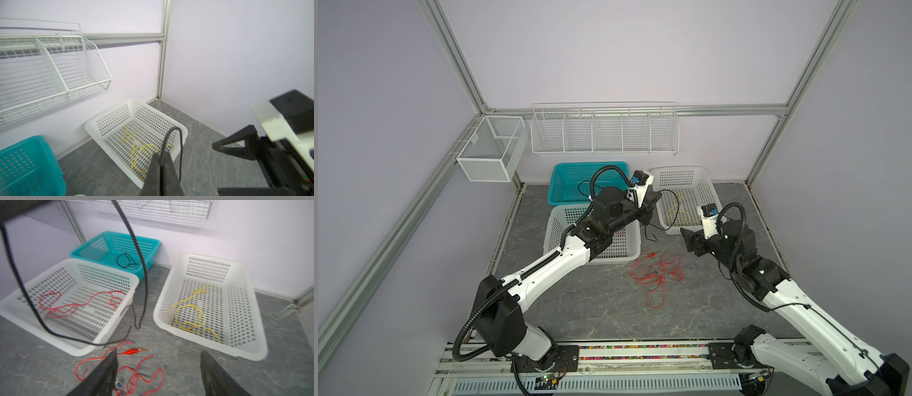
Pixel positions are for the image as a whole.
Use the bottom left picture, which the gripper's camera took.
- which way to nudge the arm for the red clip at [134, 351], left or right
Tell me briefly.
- Relative to the end effector, the red clip at [134, 351] falls on the left.
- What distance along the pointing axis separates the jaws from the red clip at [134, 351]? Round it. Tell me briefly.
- The approach depth from the fingertips to the red clip at [134, 351] is about 16 cm.
